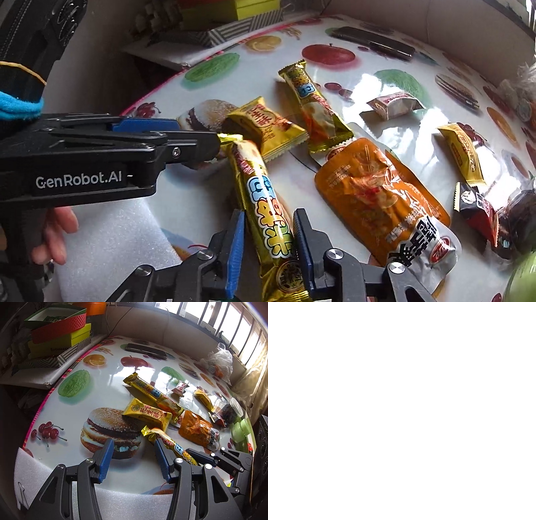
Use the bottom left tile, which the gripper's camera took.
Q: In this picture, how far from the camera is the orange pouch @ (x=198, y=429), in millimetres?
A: 169 mm
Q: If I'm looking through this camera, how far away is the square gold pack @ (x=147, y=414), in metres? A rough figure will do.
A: 0.16 m
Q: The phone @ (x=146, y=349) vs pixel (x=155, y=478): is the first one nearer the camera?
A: no
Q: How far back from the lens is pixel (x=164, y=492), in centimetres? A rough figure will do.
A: 11 cm
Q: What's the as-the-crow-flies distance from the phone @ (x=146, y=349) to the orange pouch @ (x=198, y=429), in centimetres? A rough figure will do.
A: 34 cm
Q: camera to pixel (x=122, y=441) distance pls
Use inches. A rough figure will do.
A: 6 in
